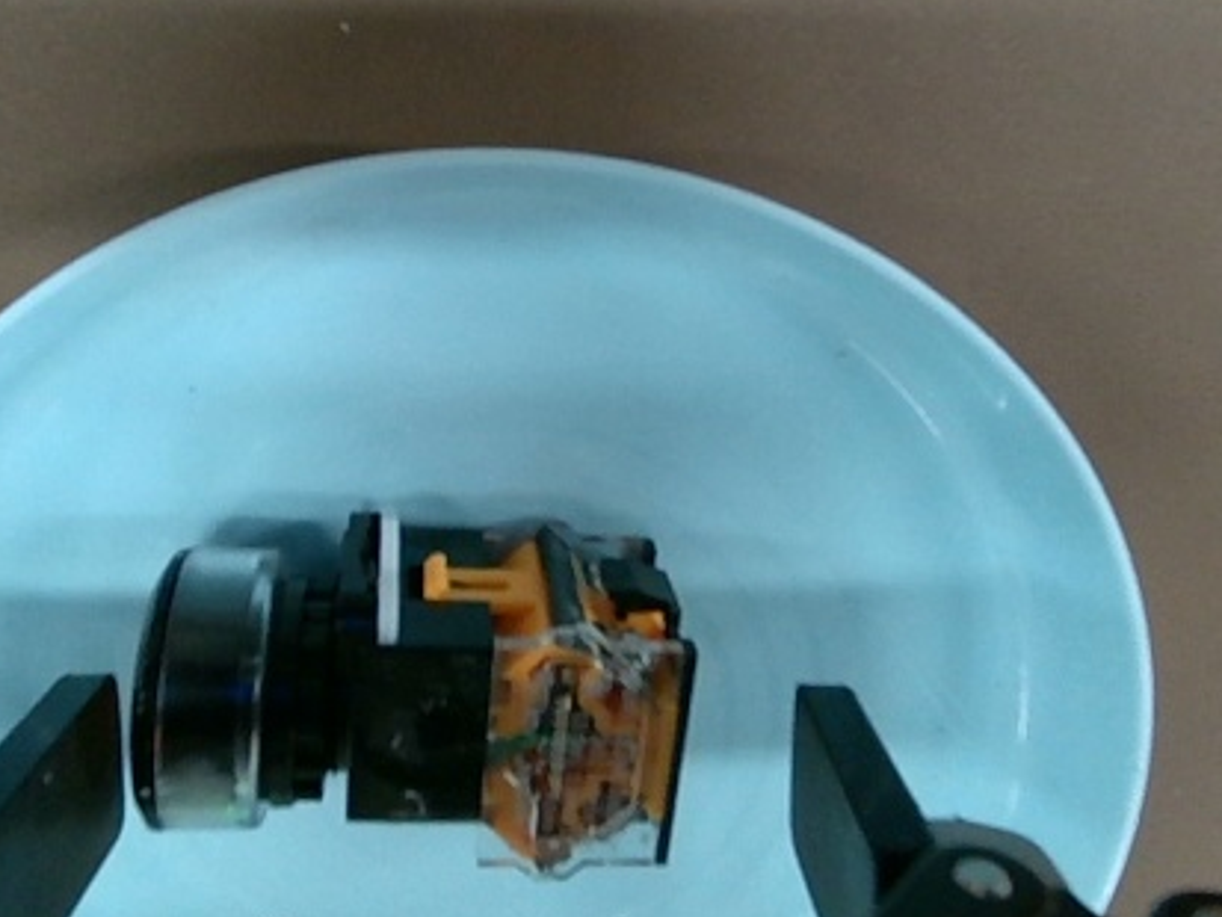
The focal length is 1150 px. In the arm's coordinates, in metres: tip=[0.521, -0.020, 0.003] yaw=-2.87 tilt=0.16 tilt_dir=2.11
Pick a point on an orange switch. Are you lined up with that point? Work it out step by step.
Orange switch: at (418, 693)
Going straight down, the gripper lands at: (467, 711)
Error right in the picture ≈ -0.005 m
Error up in the picture ≈ 0.018 m
Picture right, in the arm's axes = (cos(yaw), sin(yaw)) = (cos(-2.87), sin(-2.87)) = (-0.963, -0.268)
Picture up, in the arm's axes = (-sin(yaw), cos(yaw)) = (0.268, -0.963)
Move = error right × picture right + error up × picture up = -0.005 × (-0.963, -0.268) + 0.018 × (0.268, -0.963) = (0.010, -0.016) m
Goal = tip + move = (0.521, -0.020) + (0.010, -0.016) = (0.531, -0.036) m
Length of the move = √(0.010² + (-0.016)²) = 0.019 m
Lined up (within 0.02 m)? 0.019 < 0.02, so yes
